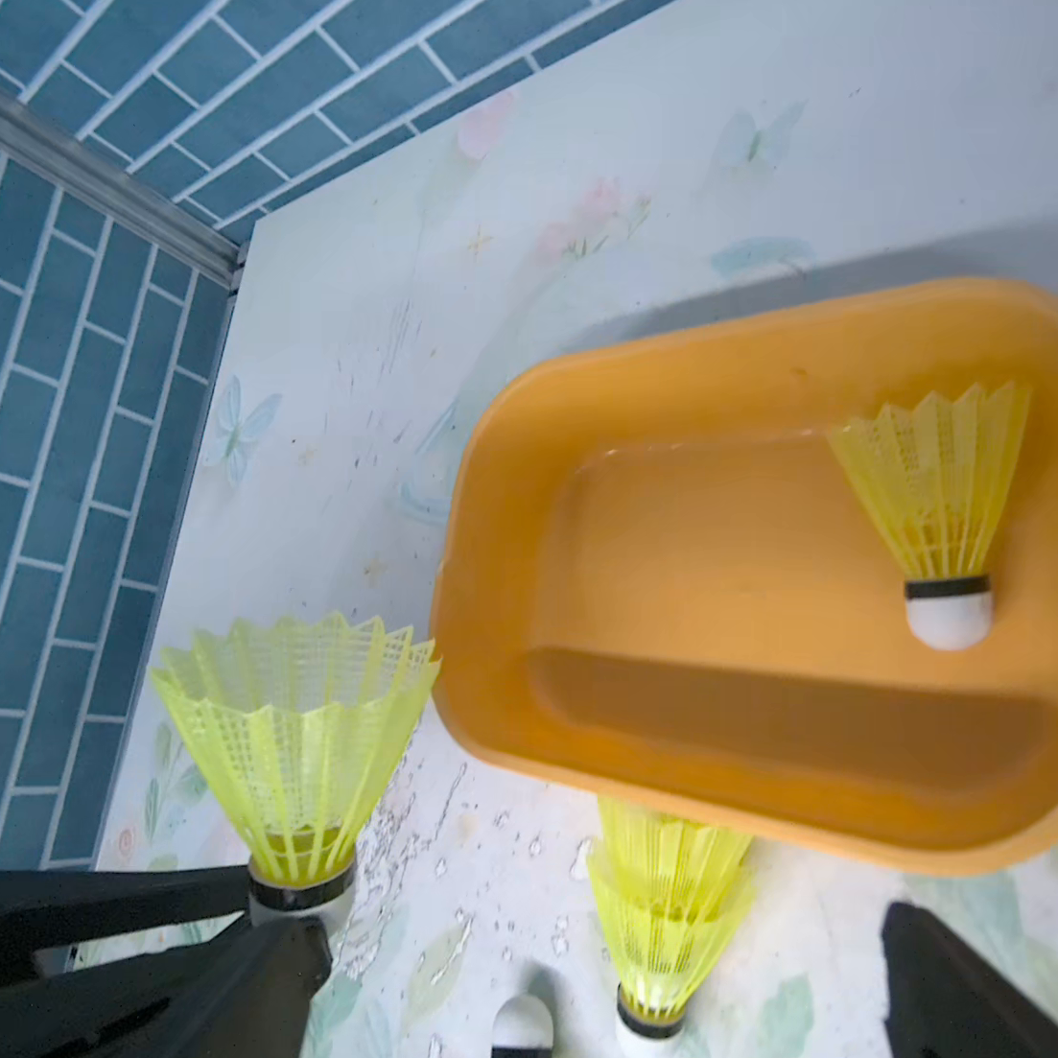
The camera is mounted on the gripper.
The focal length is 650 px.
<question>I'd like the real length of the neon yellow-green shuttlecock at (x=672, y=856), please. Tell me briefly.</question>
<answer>I'd guess 1.9 inches.</answer>
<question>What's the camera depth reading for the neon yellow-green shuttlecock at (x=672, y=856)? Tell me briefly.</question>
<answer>Around 8.8 inches.</answer>
